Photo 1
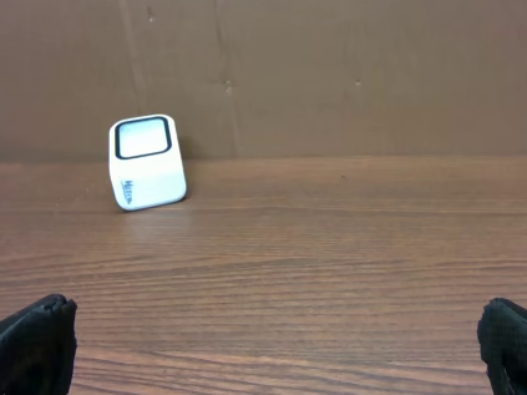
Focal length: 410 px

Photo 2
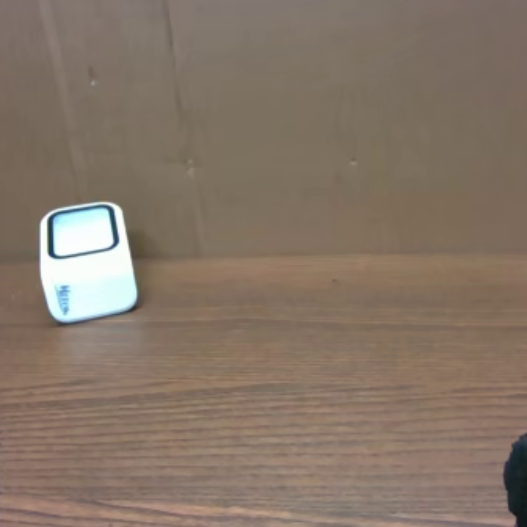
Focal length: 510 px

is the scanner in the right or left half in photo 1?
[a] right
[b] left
b
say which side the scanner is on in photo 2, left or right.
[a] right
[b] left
b
